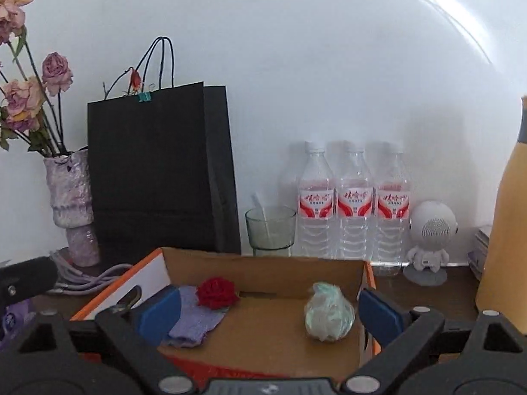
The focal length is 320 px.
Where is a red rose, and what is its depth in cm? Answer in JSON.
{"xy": [216, 292], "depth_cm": 44.2}
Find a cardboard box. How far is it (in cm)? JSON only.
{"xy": [261, 335], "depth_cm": 39.2}
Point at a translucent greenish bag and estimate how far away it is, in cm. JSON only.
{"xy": [330, 314], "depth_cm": 34.8}
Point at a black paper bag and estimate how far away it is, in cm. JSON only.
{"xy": [161, 164], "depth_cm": 47.4}
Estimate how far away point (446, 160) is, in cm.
48.9
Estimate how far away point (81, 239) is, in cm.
57.0
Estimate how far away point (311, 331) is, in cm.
35.5
